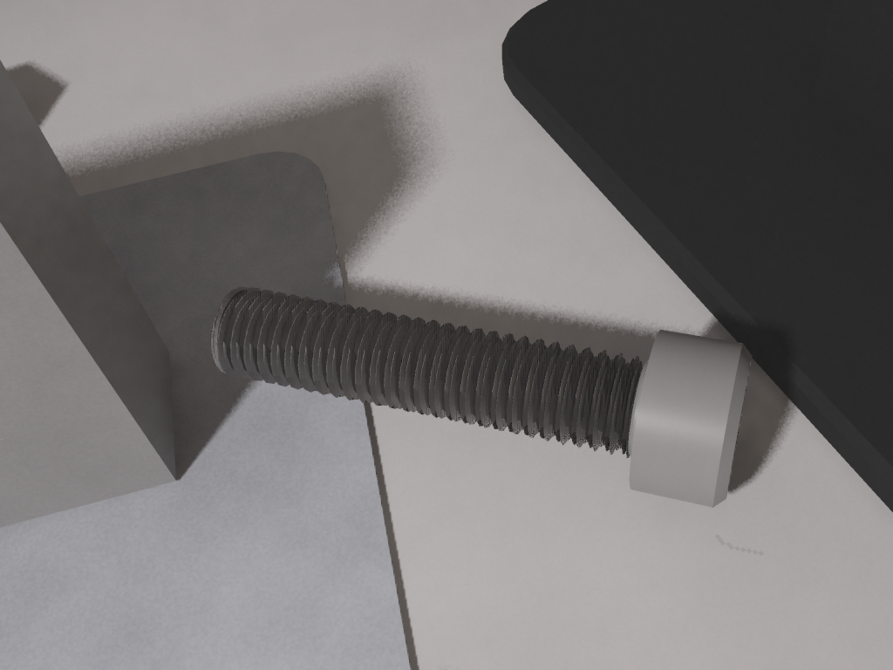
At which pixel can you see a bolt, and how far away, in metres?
[506, 382], 0.191 metres

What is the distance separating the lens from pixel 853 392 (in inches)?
7.67

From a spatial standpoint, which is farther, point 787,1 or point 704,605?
point 787,1

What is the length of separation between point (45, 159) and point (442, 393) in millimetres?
85

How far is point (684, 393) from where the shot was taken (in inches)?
6.84

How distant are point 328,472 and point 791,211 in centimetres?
11.9

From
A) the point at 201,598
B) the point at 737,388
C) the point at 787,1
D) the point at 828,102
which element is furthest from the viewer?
the point at 787,1

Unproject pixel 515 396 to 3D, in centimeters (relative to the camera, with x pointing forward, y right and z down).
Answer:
(19.0, 1.3, 1.2)

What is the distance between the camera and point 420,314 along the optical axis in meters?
0.24

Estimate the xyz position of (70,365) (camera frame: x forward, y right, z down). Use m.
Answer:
(0.179, -0.068, 0.005)

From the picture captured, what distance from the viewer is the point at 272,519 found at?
8.03 inches

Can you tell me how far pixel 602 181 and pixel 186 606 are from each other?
0.14 metres

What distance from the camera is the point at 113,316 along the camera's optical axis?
0.650 feet

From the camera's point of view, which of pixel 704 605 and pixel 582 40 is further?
pixel 582 40

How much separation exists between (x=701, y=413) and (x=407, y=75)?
16.2cm

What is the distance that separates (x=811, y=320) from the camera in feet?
0.68

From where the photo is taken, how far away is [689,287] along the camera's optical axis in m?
0.23

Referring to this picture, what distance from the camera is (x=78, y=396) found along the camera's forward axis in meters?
0.18
